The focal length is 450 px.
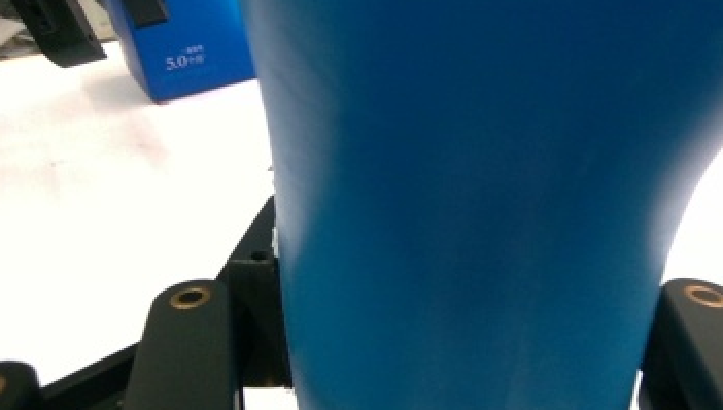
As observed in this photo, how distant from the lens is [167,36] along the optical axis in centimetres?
37.2

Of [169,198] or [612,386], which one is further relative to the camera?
[169,198]

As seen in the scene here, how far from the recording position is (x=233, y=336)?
68mm

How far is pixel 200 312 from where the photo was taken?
7.2cm

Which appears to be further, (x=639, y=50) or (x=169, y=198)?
(x=169, y=198)

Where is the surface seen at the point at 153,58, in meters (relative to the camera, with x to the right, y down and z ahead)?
(-0.173, -0.123, 0.376)

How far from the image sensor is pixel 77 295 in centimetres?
22.0

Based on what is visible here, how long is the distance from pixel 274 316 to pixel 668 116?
66 mm

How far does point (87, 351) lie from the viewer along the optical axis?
0.638ft

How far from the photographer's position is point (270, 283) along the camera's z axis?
0.261ft

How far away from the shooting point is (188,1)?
367mm

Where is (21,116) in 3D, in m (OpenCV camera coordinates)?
(-0.291, -0.076, 0.391)

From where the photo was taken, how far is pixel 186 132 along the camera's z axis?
0.35 metres

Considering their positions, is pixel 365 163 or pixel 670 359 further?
pixel 670 359

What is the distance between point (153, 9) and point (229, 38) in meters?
0.12

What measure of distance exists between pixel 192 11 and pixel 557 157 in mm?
399

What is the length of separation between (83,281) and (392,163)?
233 millimetres

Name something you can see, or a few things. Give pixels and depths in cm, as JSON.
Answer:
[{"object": "bottle", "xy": [480, 182], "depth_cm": 4.4}, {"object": "box", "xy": [186, 15], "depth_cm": 37.2}]
